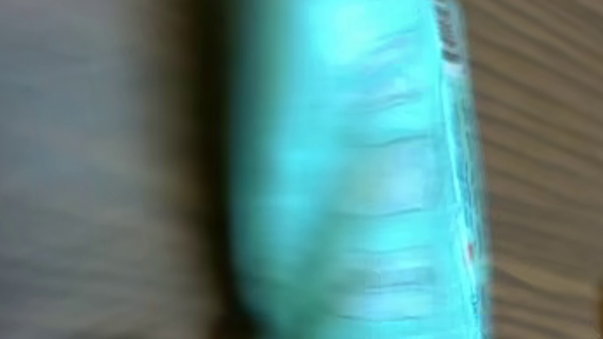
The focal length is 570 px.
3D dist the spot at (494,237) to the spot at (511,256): 1.3 cm
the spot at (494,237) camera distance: 19.1 cm
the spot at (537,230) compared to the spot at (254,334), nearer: The spot at (254,334)
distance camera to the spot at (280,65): 10.8 cm
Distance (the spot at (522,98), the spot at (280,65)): 13.3 cm
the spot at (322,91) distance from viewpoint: 10.6 cm
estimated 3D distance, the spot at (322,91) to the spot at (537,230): 13.8 cm
